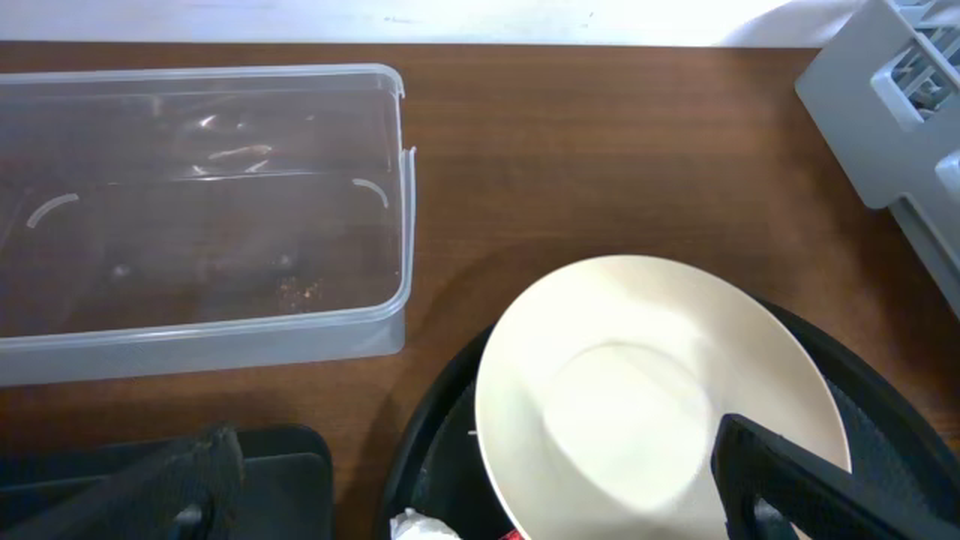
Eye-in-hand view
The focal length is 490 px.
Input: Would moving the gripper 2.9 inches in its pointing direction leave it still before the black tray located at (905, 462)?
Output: yes
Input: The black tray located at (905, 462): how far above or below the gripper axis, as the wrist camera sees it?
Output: On the wrist cam picture, the black tray located at (905, 462) is away from where the fingers aim, vertically, by 7.0 inches down.
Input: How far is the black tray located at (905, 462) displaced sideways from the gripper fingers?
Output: The arm's lateral step to align the jaws with the black tray located at (905, 462) is 10.9 inches right.
